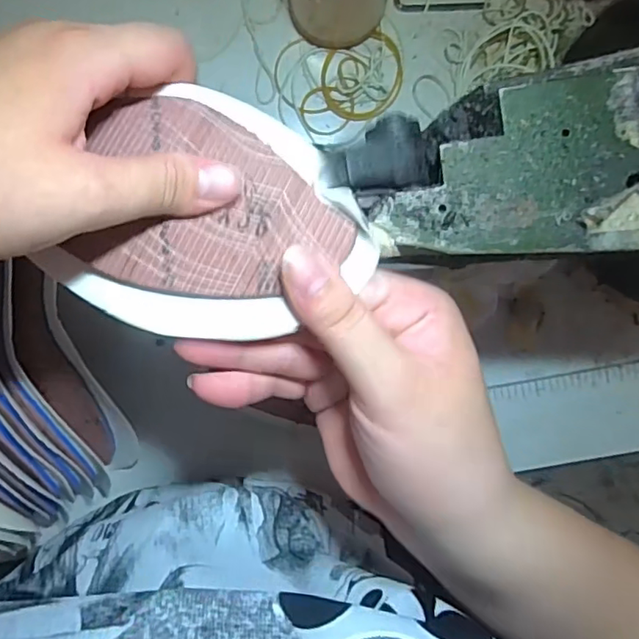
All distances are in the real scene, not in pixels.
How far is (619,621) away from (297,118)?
319mm

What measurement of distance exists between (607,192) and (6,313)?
1.077ft

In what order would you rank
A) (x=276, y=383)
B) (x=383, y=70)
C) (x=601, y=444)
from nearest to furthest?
(x=276, y=383)
(x=383, y=70)
(x=601, y=444)

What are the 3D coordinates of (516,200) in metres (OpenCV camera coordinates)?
(0.074, -0.047, 0.221)

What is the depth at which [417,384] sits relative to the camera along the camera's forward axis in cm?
20.1

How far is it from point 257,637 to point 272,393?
0.311 feet

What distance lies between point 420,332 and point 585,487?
118.4 centimetres

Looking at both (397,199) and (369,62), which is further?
(369,62)

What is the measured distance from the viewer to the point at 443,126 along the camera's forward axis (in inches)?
9.43

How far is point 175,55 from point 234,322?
0.101 m

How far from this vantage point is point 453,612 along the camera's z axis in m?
0.256

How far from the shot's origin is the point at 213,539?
1.092 ft

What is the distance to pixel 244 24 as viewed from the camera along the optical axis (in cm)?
36.8

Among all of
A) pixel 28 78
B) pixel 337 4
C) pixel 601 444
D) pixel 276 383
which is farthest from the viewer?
pixel 601 444

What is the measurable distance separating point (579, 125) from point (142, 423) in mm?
335

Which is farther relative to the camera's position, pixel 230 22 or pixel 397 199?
pixel 230 22

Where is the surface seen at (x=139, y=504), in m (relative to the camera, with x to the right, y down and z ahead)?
(-0.118, 0.116, 0.365)

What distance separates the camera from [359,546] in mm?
336

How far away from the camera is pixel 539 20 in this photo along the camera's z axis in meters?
0.378

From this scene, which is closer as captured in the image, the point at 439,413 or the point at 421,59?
the point at 439,413

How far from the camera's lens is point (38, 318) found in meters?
0.343

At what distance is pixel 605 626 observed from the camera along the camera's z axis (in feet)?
0.844

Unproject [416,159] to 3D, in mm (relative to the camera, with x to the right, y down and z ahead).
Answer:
(36, -64, 218)
